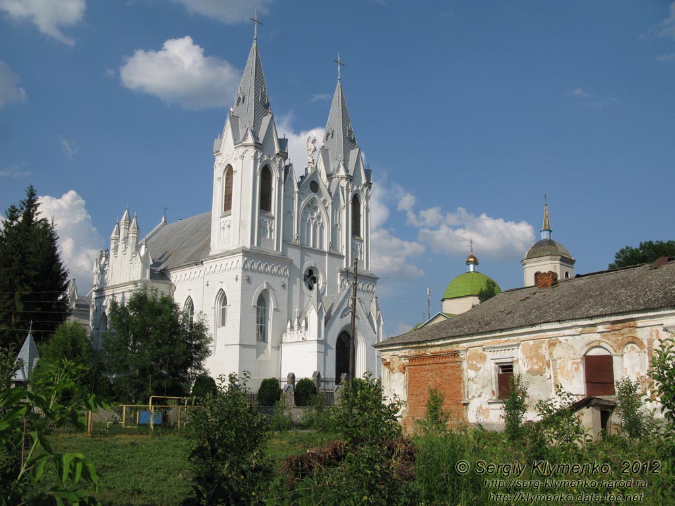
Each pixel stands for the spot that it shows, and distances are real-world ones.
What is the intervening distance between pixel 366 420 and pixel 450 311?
63.2 m

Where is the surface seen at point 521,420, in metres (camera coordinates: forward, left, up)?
(14.32, -4.21, -3.84)

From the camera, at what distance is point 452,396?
2181 centimetres

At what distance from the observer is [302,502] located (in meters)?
10.2

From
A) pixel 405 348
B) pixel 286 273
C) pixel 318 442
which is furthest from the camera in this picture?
pixel 286 273

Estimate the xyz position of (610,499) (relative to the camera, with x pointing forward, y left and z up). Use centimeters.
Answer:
(897, -391, -353)

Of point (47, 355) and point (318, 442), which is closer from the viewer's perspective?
point (318, 442)

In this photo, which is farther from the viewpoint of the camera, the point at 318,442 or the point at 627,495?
the point at 318,442

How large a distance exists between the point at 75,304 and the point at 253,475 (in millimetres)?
64818

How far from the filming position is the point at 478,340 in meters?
21.2

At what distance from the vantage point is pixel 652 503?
9.41m

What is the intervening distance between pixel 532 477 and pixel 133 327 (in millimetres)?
24784

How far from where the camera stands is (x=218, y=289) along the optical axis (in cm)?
4053

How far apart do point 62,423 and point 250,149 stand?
124 feet

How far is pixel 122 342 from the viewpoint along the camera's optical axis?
103 feet

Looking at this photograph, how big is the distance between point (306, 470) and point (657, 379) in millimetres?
7510

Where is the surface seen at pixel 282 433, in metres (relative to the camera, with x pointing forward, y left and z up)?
(23.59, 2.08, -6.83)

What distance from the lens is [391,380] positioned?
960 inches

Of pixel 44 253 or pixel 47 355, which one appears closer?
pixel 47 355

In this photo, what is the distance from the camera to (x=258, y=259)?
1576 inches

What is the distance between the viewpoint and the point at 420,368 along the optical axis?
23.2m

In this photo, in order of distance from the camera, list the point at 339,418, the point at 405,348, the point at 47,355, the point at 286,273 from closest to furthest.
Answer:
the point at 339,418, the point at 405,348, the point at 47,355, the point at 286,273

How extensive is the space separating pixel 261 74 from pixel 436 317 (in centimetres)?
2998
